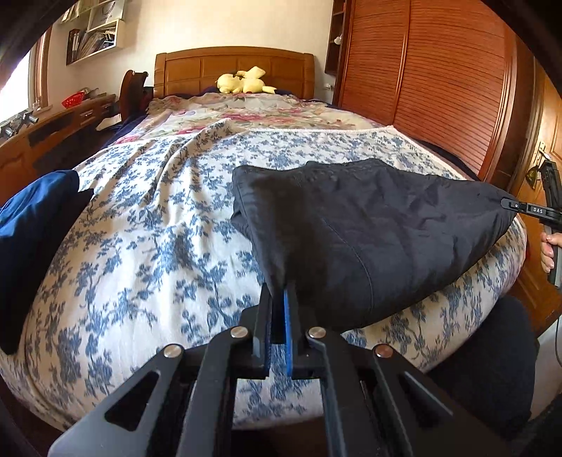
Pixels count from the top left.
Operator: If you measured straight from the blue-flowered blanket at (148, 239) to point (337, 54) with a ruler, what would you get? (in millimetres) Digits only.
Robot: 2262
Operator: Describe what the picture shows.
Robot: A robot's gripper is over a bed with a blue and white floral cover, where a dark piece of clothing is spread out and partly held up by another gripper on the right.
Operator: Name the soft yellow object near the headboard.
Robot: A plush toy
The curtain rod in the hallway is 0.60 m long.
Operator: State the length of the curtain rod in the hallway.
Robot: 0.60 m
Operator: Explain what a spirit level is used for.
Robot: It is used to check whether a surface is perfectly horizontal or vertical.
